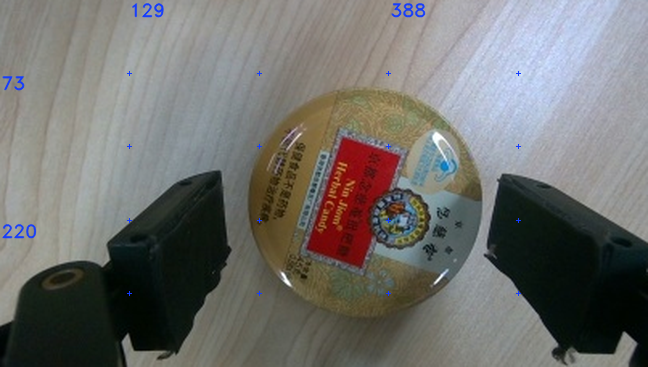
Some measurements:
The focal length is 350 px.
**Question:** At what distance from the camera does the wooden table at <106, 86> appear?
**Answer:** Around 131 mm

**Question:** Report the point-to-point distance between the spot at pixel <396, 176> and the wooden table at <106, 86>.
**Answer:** Around 115 mm

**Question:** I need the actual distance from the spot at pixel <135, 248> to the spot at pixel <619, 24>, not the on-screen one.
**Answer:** Around 155 mm

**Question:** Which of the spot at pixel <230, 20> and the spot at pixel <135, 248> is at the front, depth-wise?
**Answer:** The spot at pixel <135, 248>

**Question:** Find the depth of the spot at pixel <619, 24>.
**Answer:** Around 113 mm

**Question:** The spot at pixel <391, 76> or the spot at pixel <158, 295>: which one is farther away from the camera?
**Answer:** The spot at pixel <391, 76>

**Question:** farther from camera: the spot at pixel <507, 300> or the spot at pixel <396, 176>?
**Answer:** The spot at pixel <507, 300>

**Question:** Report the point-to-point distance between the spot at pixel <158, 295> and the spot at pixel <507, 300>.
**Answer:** Around 119 mm

